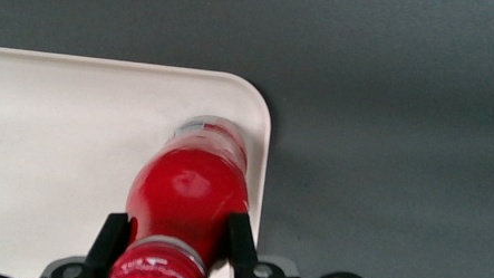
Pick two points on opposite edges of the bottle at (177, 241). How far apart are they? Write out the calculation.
Actual size ≈ 3.2 cm
Edge pixels: (130, 223), (222, 258)
Size in pixels = √((222 − 130)² + (258 − 223)²) = 98 px
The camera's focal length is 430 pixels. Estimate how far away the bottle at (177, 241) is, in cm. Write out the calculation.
Distance from the camera = focal length × actual size / size in pixels = 430 × 3.2 / 98 = 14.0 cm
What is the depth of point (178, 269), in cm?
10.8
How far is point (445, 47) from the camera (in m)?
0.29
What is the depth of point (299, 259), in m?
0.29
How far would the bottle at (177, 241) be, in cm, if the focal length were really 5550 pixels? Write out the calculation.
Distance from the camera = focal length × actual size / size in pixels = 5550 × 3.2 / 98 = 181.2 cm
